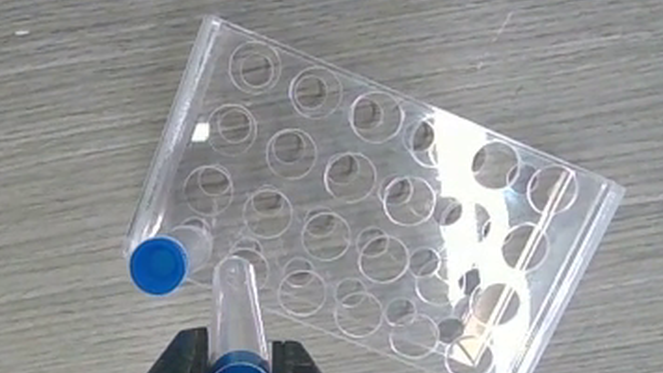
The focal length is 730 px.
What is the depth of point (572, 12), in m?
0.233
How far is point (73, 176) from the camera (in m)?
0.248
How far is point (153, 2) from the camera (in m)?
0.234
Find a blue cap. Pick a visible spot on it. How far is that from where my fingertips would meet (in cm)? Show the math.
Where the fingertips would meet: pixel (238, 358), depth ≈ 14.9 cm
Blue cap: pixel (161, 260), depth ≈ 16.8 cm
Ahead = object depth - fingertip depth = 16.8 - 14.9 = 1.9 cm
Right of the fingertips ≈ -1.8 cm
Down from the fingertips ≈ -2.0 cm
Total distance = √(ahead² + right² + down²) = √(1.9² + (-1.8)² + (-2.0)²) = 3.3 cm
